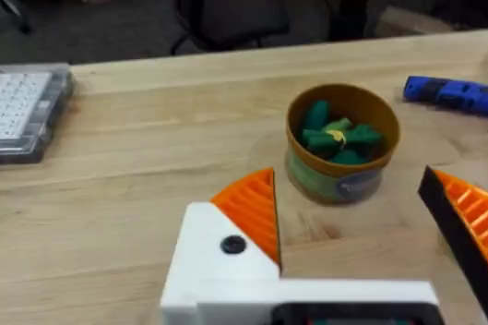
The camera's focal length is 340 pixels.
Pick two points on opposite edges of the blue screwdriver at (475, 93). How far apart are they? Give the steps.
Physical size ≈ 5.1 cm
Endpoints: (473, 113), (477, 83)
Size in pixels = sqrt((477 - 473)^2 + (113 - 83)^2) = 30 px
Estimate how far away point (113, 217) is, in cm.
48.4
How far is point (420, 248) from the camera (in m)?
0.493
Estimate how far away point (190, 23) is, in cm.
97.2
